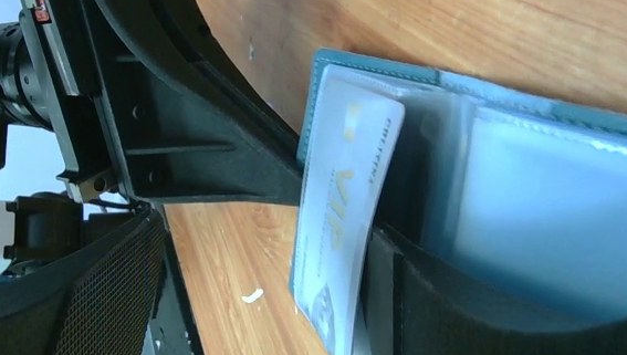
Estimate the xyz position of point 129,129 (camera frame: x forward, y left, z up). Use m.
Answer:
(0.193, 0.077, 0.020)

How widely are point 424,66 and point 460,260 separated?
0.188 ft

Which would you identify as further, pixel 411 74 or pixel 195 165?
pixel 195 165

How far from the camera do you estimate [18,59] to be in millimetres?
205

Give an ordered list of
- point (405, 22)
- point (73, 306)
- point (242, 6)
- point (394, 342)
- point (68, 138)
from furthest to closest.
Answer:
1. point (242, 6)
2. point (68, 138)
3. point (405, 22)
4. point (394, 342)
5. point (73, 306)

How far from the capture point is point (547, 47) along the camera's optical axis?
10.7cm

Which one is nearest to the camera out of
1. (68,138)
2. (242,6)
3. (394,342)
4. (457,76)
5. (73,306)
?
(73,306)

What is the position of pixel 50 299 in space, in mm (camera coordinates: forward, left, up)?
(76, 44, -20)

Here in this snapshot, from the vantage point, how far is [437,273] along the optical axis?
0.095 m

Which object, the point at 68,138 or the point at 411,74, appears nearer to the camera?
the point at 411,74

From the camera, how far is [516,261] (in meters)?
0.107

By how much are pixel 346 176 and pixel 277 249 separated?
103 millimetres

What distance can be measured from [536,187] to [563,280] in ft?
0.062

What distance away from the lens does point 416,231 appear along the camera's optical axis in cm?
13.6

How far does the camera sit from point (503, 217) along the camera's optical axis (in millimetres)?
110

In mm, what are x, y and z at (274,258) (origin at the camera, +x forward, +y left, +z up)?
(240, 20, -40)

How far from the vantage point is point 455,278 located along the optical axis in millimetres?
93

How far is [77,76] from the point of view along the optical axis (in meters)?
0.176

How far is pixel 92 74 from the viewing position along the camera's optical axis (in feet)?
0.594

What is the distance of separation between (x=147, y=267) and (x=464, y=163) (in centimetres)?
8.6

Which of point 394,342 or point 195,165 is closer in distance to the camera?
point 394,342

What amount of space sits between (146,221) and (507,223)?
0.297 ft

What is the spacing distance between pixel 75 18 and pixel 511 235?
0.544 ft
